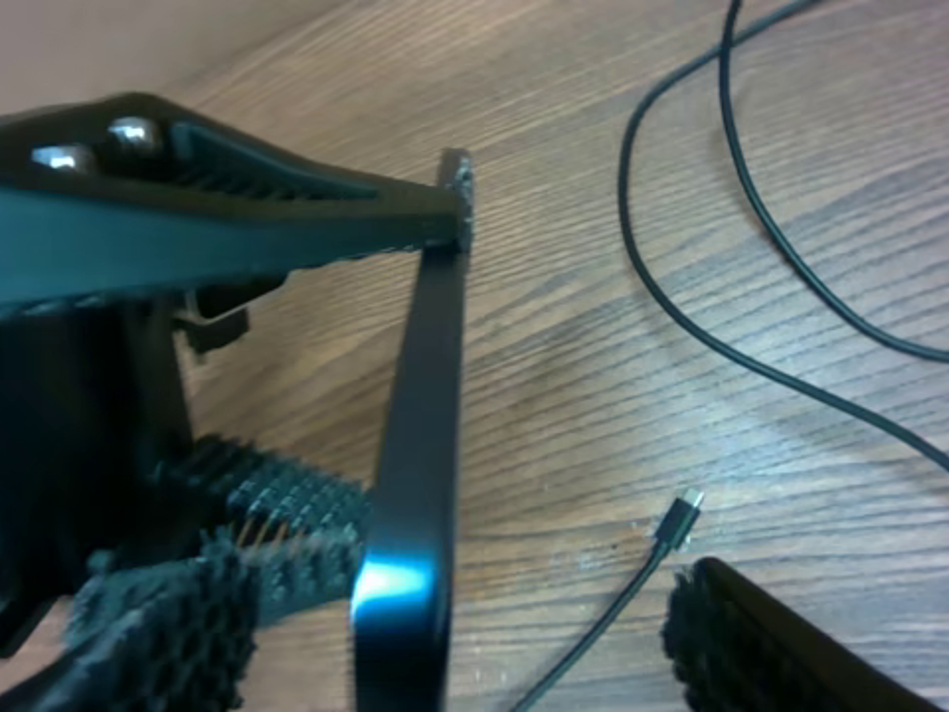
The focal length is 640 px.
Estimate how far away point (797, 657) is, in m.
0.07
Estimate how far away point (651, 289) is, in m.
0.32
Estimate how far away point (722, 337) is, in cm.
30.2
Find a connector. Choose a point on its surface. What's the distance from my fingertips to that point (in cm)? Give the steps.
Where the fingertips would meet: pixel (477, 589), depth ≈ 9.5 cm
Connector: pixel (685, 511), depth ≈ 28.4 cm
Ahead = object depth − fingertip depth = 28.4 − 9.5 = 18.9 cm
Right of the fingertips ≈ 9.2 cm
Down from the fingertips ≈ 3.5 cm
Straight-line distance = √(ahead² + right² + down²) = √(18.9² + 9.2² + 3.5²) = 21.3 cm
